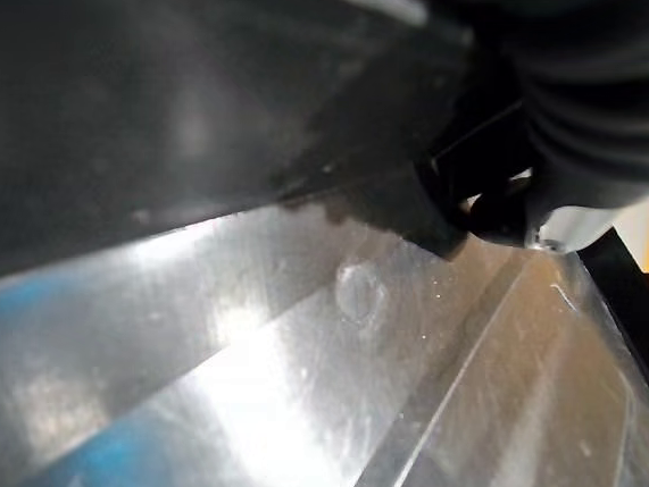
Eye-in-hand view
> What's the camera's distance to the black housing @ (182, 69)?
Roughly 3 cm.
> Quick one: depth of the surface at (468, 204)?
10 cm or so.
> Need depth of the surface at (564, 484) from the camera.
Close to 10 cm.
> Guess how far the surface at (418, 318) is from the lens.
That's 9 cm.
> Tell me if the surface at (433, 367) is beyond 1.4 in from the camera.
Yes.
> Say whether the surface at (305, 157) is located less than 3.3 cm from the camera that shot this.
No.
